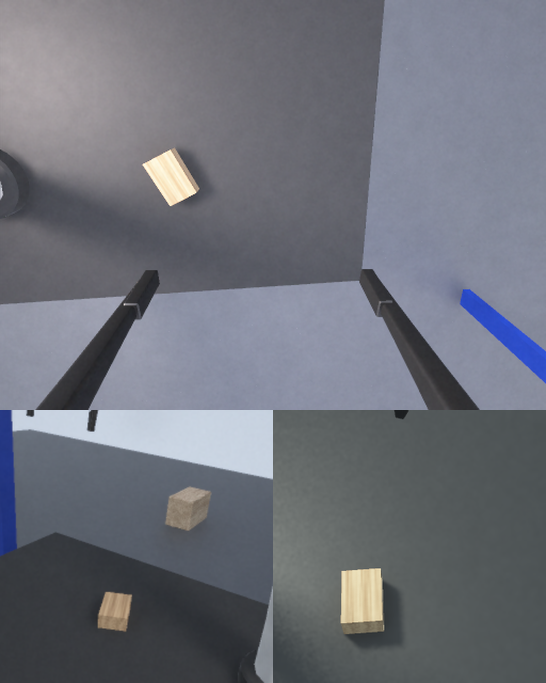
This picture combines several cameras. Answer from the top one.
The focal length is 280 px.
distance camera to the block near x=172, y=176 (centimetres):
33.4
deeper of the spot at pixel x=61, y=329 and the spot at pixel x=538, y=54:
spot at pixel x=61, y=329
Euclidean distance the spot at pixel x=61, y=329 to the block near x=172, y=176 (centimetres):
135.2
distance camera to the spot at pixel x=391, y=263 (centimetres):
125.4
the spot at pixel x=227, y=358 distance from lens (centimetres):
135.7
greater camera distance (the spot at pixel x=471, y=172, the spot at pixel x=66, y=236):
spot at pixel x=471, y=172
